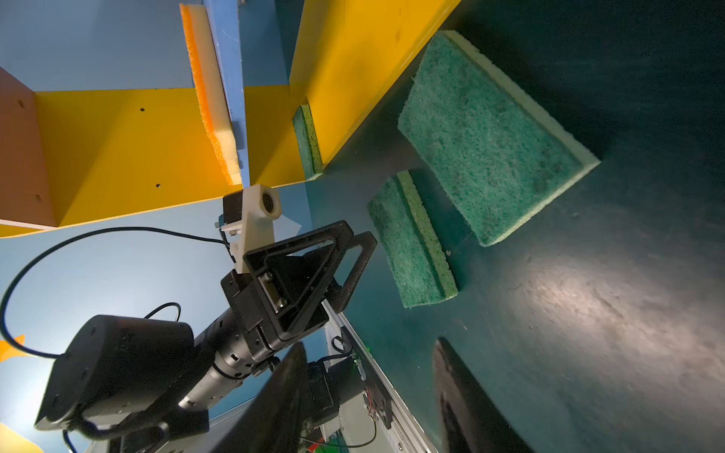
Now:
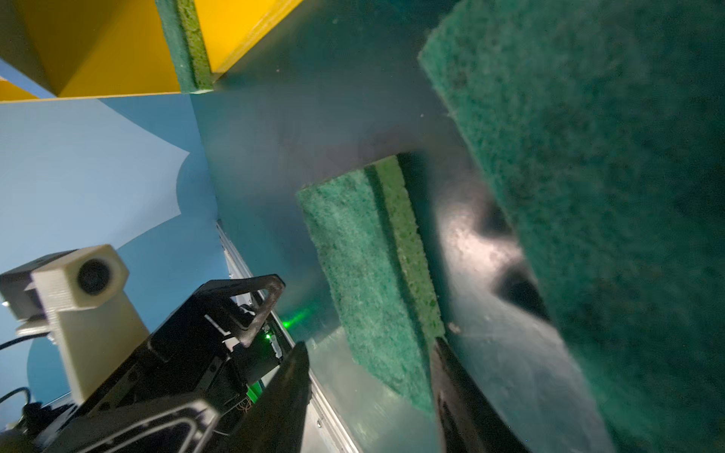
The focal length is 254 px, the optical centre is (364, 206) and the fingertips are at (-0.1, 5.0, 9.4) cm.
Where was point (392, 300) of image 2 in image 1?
[412, 238]
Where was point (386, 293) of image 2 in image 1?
[409, 236]
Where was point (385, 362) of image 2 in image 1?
[416, 287]
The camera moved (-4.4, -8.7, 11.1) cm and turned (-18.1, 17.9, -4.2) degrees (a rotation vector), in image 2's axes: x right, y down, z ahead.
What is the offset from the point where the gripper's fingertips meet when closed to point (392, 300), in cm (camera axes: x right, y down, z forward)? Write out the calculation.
Same point in image 1: (412, 238)
Lens distortion: small
Corrected for the turn = (412, 238) rotated by (18.1, -17.9, 4.2) degrees = (332, 157)
Parallax in y = 157 − 300 = -143 px
Pixels from centre = 157 − 206 = -49 px
Depth = (focal length × move down − pixels from centre × move ahead) ÷ parallax = (254 × (-8.7) − (-49) × 11.1) ÷ (-143) = (-2209.8 − (-543.9)) ÷ (-143) = -1665.9 ÷ (-143) = 11.6 cm
Right of the camera ≈ 1.3 cm
Down from the camera ≈ 4.0 cm
From the fingertips = (right, down, depth) − fingertips = (1.3, 4.0, 11.6) − (-0.1, 5.0, 9.4) = (1.4, -1.0, 2.2) cm
Would closing now pinch that exact spot? no
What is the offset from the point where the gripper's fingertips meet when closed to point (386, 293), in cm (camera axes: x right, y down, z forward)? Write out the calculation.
Same point in image 1: (409, 236)
Lens distortion: small
Corrected for the turn = (409, 236) rotated by (18.1, -17.9, 4.2) degrees = (329, 155)
Parallax in y = 155 − 293 = -138 px
Pixels from centre = 155 − 206 = -51 px
Depth = (focal length × move down − pixels from centre × move ahead) ÷ parallax = (254 × (-8.7) − (-51) × 11.1) ÷ (-138) = (-2209.8 − (-566.1)) ÷ (-138) = -1643.7 ÷ (-138) = 11.9 cm
Right of the camera ≈ 1.0 cm
Down from the camera ≈ 3.8 cm
From the fingertips = (right, down, depth) − fingertips = (1.0, 3.8, 11.9) − (-0.1, 5.0, 9.4) = (1.1, -1.2, 2.5) cm
Would closing now pinch that exact spot? no
